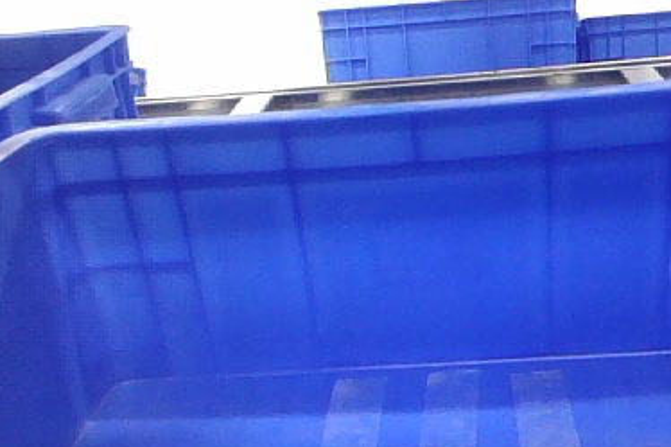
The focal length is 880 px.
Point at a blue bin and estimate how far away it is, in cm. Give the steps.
Position in the image: (521, 31)
Edge pixels: (324, 47), (576, 26)
Size in the image = √((576 - 324)² + (47 - 26)²) = 253 px
Real size ≈ 42.9 cm
Depth = focal length · real size / size in the image = 880 · 42.9 / 253 = 149.2 cm
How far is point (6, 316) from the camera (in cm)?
43.3
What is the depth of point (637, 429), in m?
0.471
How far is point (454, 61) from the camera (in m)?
1.522
